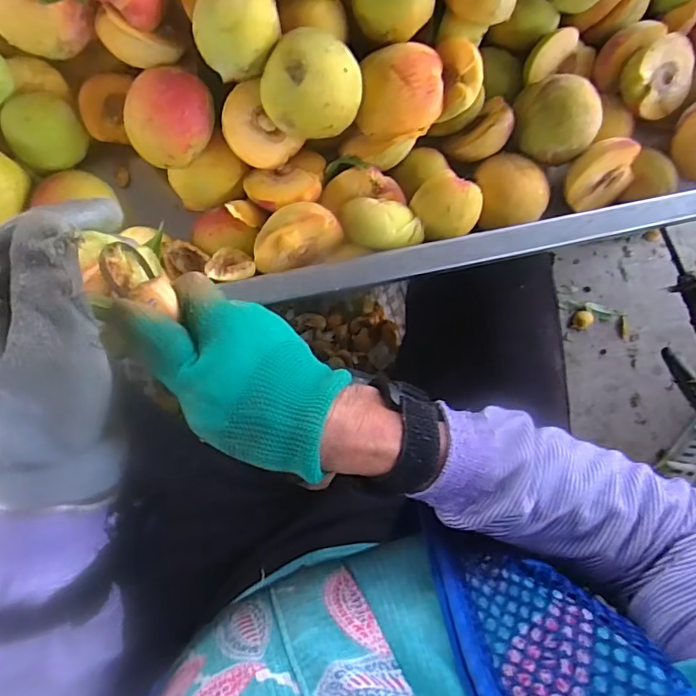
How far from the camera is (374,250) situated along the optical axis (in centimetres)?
38.7

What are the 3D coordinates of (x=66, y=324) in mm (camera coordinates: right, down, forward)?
(-121, -11, 220)

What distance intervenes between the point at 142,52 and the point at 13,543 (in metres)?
0.313

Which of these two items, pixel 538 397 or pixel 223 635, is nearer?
pixel 223 635

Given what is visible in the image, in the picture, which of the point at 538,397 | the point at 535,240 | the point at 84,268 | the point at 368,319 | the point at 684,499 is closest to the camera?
the point at 84,268

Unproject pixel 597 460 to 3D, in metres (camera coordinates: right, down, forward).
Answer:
(0.136, 0.061, 0.288)

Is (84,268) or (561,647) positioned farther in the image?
(84,268)

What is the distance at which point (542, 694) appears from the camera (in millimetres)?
211

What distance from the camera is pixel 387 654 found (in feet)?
0.799

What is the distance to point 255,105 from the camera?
1.172 feet

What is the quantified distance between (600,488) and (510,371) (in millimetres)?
184

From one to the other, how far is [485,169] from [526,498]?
0.865 feet

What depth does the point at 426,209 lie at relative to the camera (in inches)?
14.91

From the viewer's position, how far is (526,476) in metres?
0.262

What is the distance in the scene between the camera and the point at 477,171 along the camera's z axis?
0.412 meters

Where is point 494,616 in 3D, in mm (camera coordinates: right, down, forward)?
(66, 121, 242)

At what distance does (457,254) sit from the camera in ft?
1.246

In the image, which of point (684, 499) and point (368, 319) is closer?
point (684, 499)

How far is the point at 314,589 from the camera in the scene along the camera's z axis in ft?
0.917

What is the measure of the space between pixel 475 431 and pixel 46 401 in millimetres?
203

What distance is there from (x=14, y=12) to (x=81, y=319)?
0.786ft

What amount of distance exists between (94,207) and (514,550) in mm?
275

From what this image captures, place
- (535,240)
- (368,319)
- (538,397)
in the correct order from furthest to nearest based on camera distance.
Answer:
1. (368,319)
2. (538,397)
3. (535,240)
